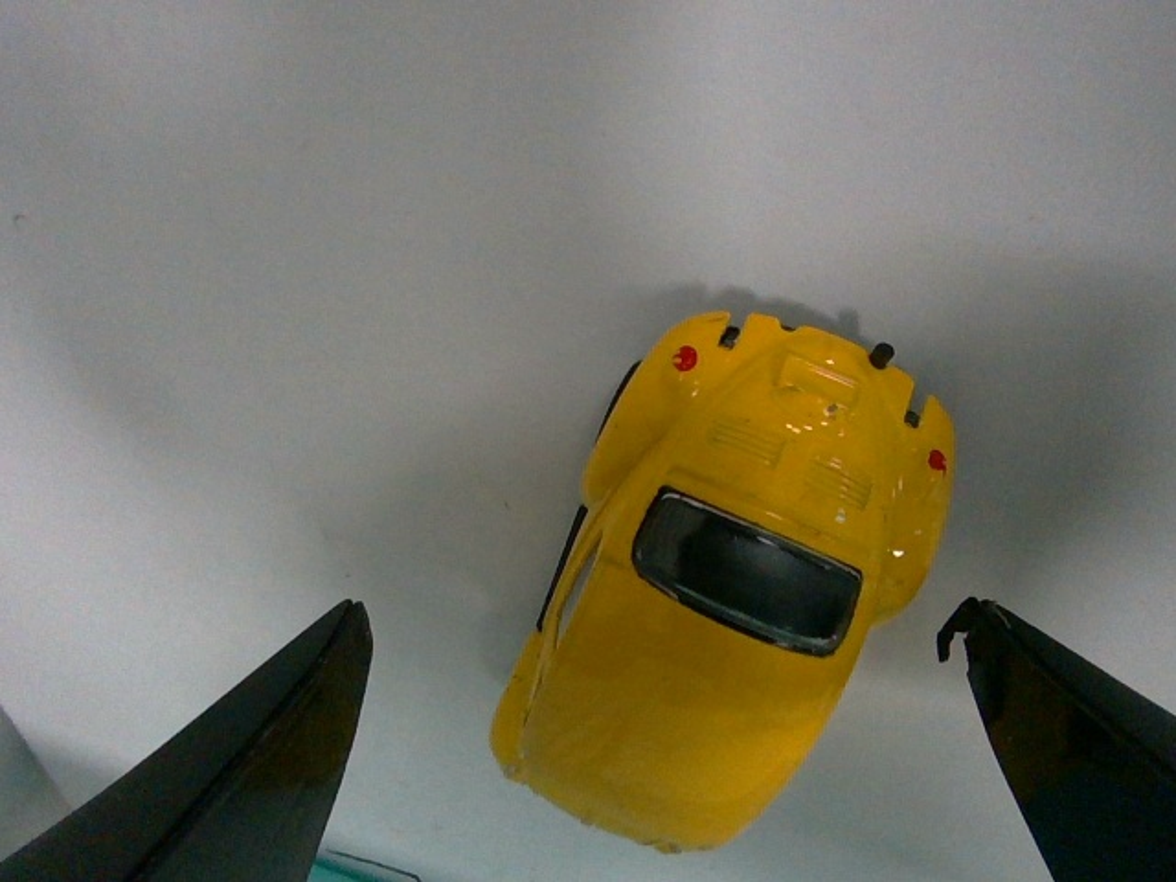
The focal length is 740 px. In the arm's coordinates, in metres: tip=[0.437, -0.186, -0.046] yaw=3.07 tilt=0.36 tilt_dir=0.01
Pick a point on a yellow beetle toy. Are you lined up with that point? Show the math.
Yellow beetle toy: pixel (735, 627)
Spot straight below the gripper: (651, 605)
Offset right in the picture ≈ 0.012 m
Offset up in the picture ≈ 0.010 m (as if seen from straight overhead; perspective puts the point's pixel below the landing spot)
Picture right, in the arm's axes = (cos(yaw), sin(yaw)) = (cos(3.07), sin(3.07)) = (-0.997, 0.072)
Picture up, in the arm's axes = (-sin(yaw), cos(yaw)) = (-0.072, -0.997)
Move = offset right × picture right + offset up × picture up = 0.012 × (-0.997, 0.072) + 0.010 × (-0.072, -0.997) = (-0.013, -0.009) m
Target = tip + move = (0.437, -0.186) + (-0.013, -0.009) = (0.424, -0.195) m
Distance to move = √((-0.013)² + (-0.009)²) = 0.016 m
Lined up (within 0.02 m)? 0.016 < 0.02, so yes
